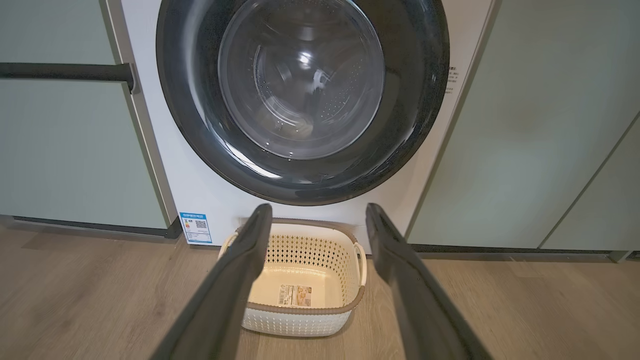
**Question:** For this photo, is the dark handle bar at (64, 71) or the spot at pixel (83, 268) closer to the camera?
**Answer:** dark handle bar at (64, 71)

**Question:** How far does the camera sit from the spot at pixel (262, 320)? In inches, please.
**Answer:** 18.3

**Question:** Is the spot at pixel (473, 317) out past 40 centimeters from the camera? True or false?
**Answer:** true

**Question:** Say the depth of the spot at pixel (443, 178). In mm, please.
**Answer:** 550

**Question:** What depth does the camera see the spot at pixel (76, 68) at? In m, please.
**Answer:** 0.424

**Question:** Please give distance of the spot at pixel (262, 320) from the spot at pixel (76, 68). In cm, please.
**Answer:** 58.5

